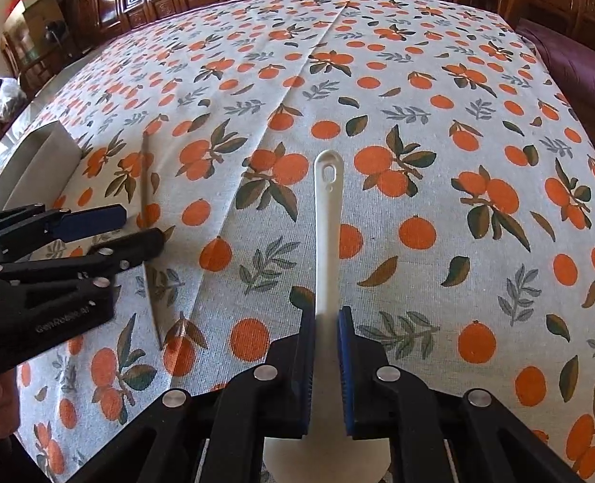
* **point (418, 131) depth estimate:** 19.1 cm
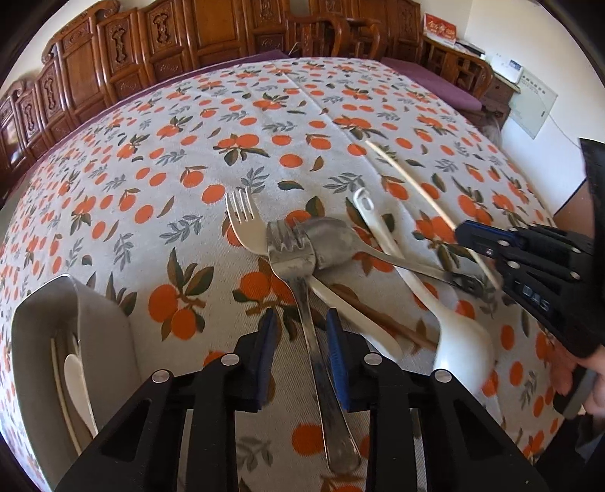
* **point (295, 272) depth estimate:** 13.7 cm
